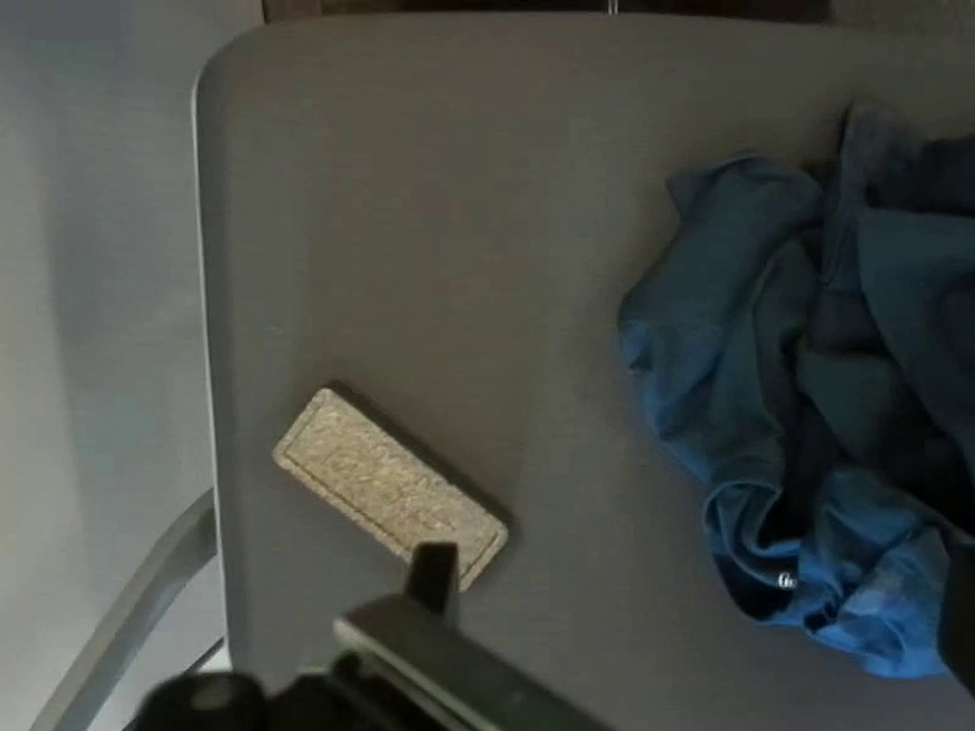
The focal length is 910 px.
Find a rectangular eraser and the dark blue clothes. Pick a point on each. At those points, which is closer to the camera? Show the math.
Rectangular eraser: pixel (393, 483), depth ≈ 48.8 cm
Dark blue clothes: pixel (886, 332), depth ≈ 41.7 cm
Depths: 41.7 < 48.8
Answer: dark blue clothes
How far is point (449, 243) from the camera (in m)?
0.486
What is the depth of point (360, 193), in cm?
48.3
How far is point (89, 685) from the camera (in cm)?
43.4
